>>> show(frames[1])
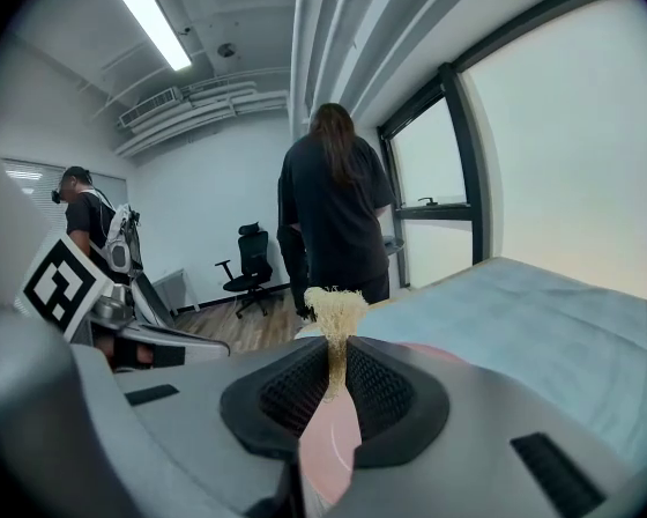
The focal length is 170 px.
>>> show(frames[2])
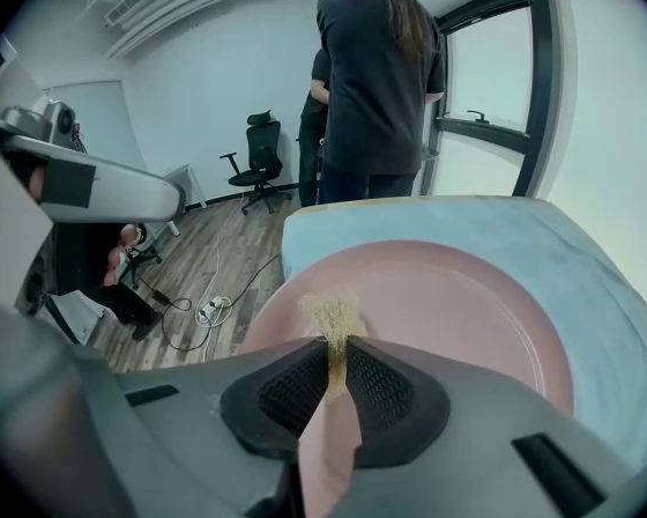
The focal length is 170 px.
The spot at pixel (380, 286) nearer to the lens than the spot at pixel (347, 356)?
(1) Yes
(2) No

(2)

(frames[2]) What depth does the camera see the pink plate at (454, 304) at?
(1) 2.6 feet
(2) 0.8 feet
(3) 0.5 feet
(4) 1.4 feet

(3)

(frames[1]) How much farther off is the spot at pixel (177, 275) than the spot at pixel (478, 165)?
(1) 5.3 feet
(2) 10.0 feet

(1)

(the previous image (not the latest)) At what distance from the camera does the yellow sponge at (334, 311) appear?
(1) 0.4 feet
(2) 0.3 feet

(1)

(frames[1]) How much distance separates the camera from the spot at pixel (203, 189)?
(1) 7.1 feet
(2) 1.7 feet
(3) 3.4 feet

(1)

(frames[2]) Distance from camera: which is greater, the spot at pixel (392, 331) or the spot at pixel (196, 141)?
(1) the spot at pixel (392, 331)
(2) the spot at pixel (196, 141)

(2)

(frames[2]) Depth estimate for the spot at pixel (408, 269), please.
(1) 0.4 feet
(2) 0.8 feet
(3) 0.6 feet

(3)

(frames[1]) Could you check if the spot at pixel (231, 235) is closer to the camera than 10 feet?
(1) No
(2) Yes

(2)

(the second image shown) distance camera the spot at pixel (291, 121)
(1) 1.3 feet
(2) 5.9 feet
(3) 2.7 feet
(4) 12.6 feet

(2)

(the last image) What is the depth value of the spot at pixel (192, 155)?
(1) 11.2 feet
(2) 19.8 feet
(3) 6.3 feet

(3)

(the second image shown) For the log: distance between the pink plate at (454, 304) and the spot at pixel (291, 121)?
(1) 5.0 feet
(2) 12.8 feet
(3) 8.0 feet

(3)

